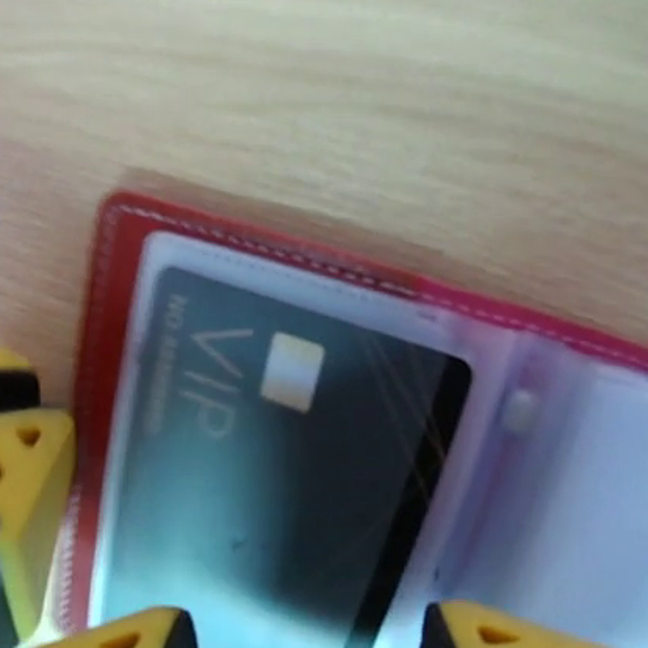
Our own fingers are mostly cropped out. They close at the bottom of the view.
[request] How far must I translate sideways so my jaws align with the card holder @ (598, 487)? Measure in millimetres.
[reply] 44 millimetres to the right
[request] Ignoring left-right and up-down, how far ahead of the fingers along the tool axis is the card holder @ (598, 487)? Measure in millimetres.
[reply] 12 millimetres
